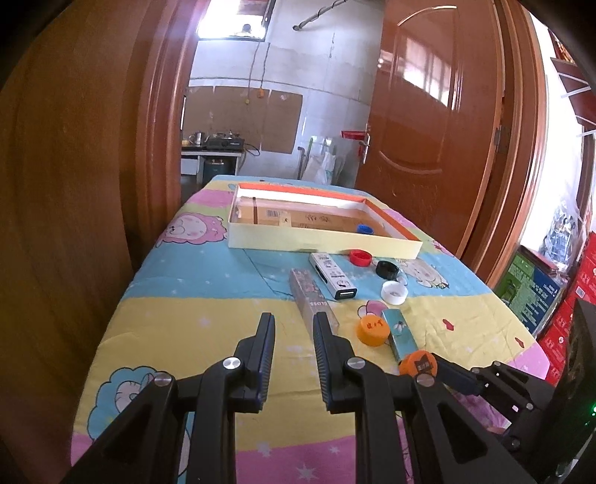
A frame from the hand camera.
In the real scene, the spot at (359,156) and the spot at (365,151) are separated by 6.5 cm, point to point.
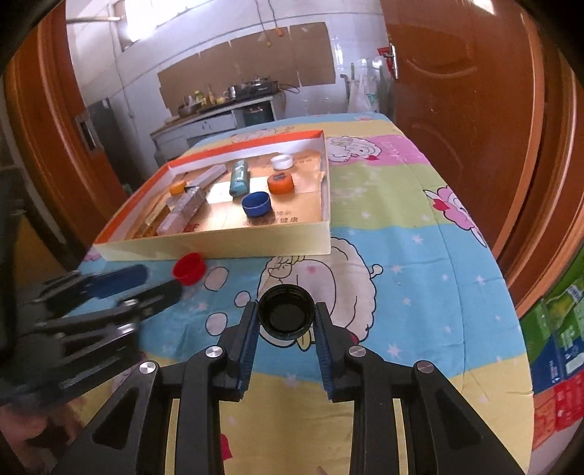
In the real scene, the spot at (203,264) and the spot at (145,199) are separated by 23.4 cm, point to point.
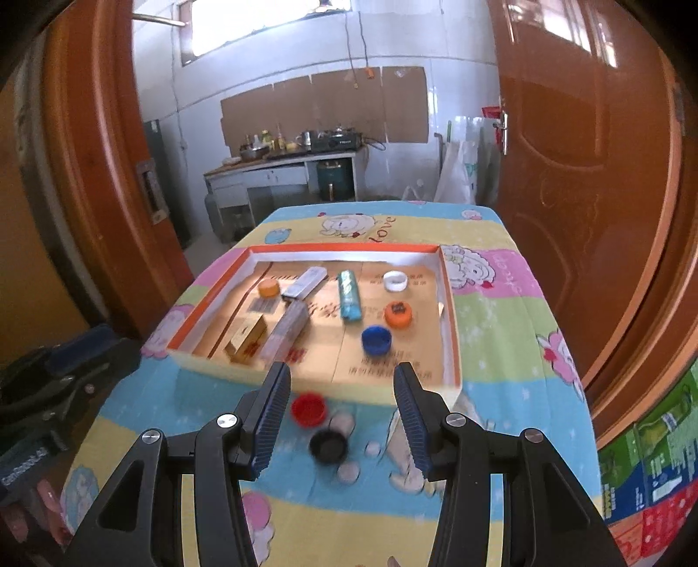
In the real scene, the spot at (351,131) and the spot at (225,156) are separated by 134.9 cm, point to point.
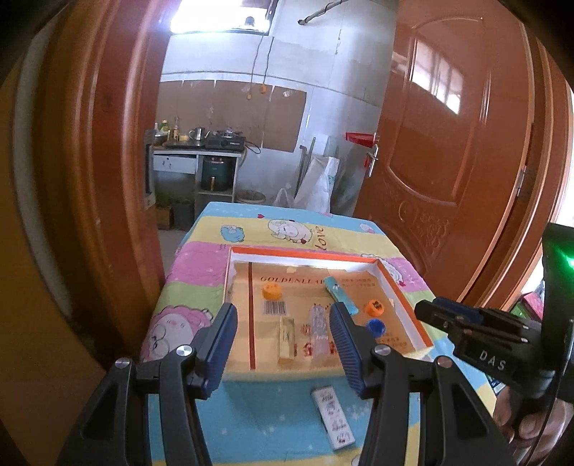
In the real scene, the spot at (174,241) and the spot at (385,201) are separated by 160.8 cm, point to point.
